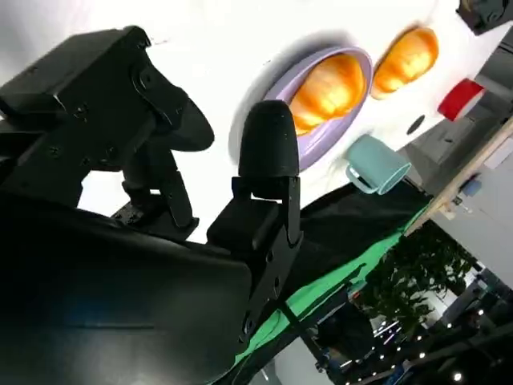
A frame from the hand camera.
the depth at the plate?
=> Somewhere near 459 millimeters.
Estimate the distance between the camera and the mug.
=> It's about 555 millimeters away.
the mug, width
=> Best guess: 112 millimeters.
